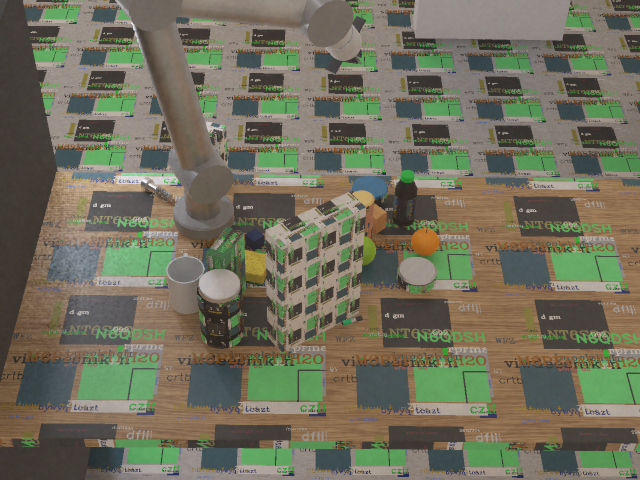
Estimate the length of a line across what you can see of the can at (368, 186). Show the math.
Real size ≈ 8.5 cm
Edge pixels: (355, 180), (387, 196)
Size in the image = √((387 − 355)² + (196 − 180)²) = 36 px
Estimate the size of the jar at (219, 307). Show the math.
Real size ≈ 16.6 cm
Edge pixels: (218, 269), (222, 348)
Size in the image = √((222 − 218)² + (348 − 269)²) = 79 px
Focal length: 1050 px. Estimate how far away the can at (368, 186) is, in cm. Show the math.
Depth = focal length × real size ÷ size in the image = 1050 × 8.5 ÷ 36 = 247.9 cm
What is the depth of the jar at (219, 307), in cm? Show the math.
Depth = focal length × real size ÷ size in the image = 1050 × 16.6 ÷ 79 = 220.6 cm
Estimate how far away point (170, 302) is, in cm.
220.4
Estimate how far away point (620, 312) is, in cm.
222.5
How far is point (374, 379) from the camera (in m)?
2.083
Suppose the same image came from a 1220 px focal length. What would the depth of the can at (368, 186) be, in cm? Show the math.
Depth = focal length × real size ÷ size in the image = 1220 × 8.5 ÷ 36 = 288.1 cm
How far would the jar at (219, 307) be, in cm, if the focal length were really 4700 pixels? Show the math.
Depth = focal length × real size ÷ size in the image = 4700 × 16.6 ÷ 79 = 987.6 cm
